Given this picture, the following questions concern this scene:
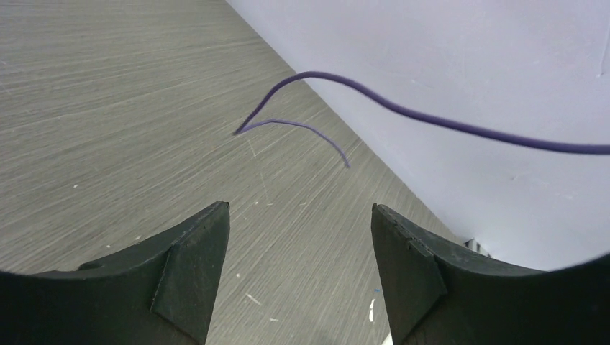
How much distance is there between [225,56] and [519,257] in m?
0.637

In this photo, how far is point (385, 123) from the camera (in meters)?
0.581

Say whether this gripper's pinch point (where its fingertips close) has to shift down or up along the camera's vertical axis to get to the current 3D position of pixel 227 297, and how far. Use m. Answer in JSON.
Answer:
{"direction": "down", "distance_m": 0.089}

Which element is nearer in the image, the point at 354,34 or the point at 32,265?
the point at 32,265

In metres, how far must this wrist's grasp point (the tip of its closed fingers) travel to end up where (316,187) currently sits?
0.273

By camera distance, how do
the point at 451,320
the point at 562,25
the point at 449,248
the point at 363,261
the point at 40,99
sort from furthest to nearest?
the point at 562,25
the point at 363,261
the point at 40,99
the point at 449,248
the point at 451,320

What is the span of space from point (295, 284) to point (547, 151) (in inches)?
17.97

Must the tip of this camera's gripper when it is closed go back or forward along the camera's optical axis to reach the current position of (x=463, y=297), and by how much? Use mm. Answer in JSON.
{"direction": "back", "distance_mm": 85}

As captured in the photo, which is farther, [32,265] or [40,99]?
[40,99]

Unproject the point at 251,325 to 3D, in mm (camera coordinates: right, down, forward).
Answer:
(-46, 130, 265)

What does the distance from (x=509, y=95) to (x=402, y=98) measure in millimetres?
163

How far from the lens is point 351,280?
1.187ft

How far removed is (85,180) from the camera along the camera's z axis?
0.838ft

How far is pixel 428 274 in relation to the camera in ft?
0.272

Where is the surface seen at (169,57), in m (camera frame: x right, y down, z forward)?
(-0.177, -0.153, 0.403)

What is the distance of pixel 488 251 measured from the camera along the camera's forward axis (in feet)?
1.990

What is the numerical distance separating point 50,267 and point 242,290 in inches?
5.58

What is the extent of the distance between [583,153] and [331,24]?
0.453m

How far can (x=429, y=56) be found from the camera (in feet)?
1.657

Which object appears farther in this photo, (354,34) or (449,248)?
(354,34)

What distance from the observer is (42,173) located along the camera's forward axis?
23.9 centimetres

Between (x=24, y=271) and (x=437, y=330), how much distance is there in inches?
9.86

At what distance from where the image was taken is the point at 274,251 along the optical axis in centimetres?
32.4

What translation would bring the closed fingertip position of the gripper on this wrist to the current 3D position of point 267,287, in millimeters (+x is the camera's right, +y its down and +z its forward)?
(-33, 90, 145)

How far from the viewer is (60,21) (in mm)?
334

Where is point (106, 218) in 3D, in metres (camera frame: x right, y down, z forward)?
(-0.159, 0.036, 0.248)

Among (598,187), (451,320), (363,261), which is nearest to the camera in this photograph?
(451,320)
